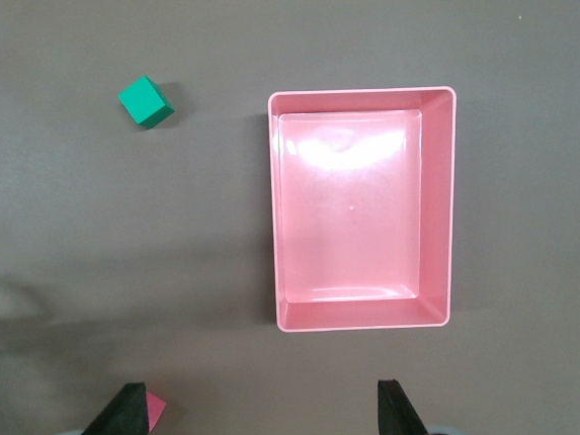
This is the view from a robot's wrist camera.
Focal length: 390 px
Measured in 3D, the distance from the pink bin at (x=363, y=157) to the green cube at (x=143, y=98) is 333 mm.
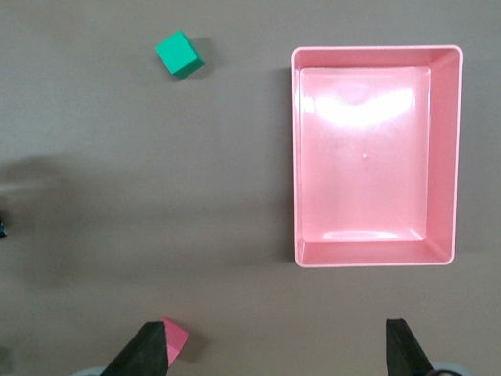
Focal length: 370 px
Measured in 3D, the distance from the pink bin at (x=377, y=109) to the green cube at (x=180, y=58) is 327 mm.
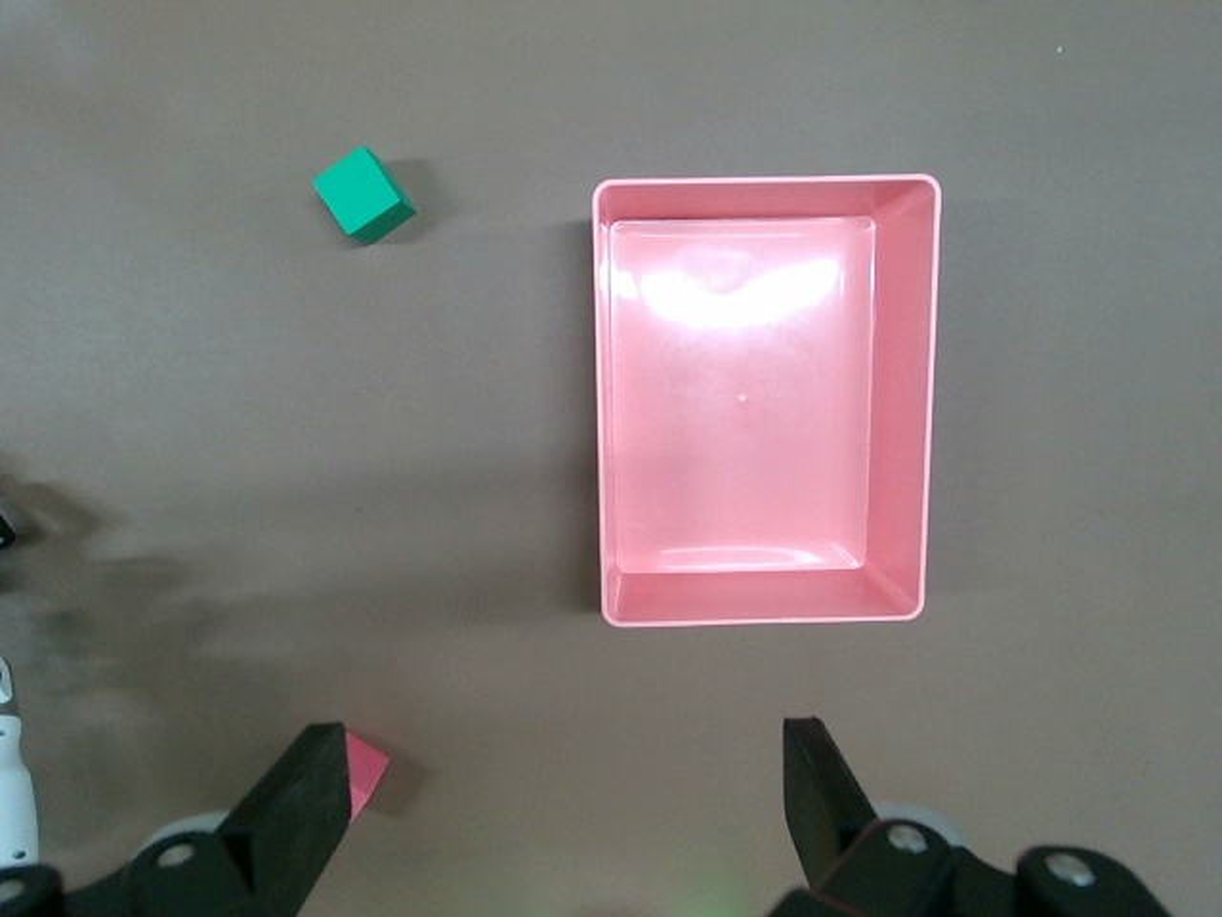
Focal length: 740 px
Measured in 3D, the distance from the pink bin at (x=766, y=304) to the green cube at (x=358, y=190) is 334 mm.
